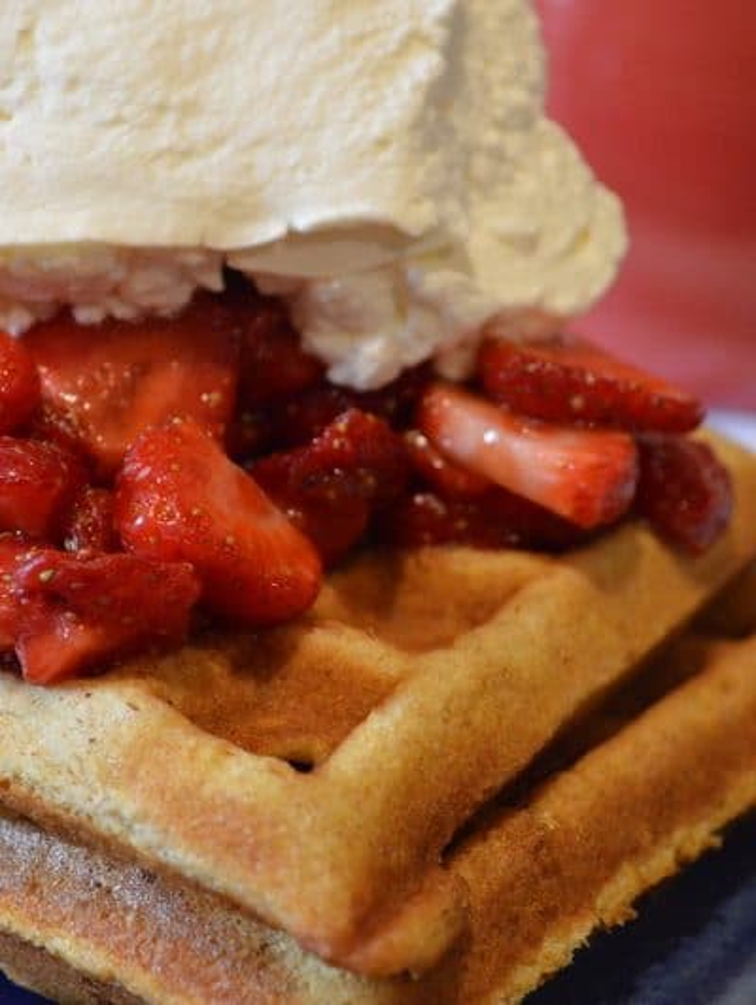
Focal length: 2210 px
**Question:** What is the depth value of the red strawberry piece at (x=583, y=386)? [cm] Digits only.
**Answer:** 28.7

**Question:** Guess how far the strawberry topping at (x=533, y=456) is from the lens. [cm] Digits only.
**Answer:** 28.0

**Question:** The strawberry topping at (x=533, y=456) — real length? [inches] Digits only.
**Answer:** 1.1

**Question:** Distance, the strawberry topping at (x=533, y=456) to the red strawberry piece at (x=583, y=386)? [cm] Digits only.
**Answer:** 1.4

